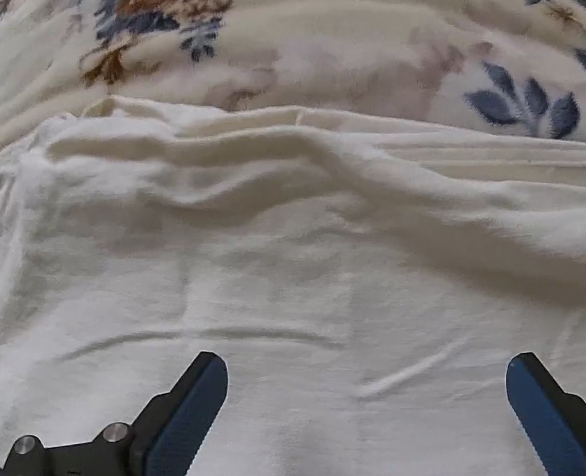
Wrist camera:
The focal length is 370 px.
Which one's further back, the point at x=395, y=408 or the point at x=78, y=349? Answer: the point at x=78, y=349
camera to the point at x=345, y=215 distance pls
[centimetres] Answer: 17.7 cm
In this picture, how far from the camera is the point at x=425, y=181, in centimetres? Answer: 16.4 cm
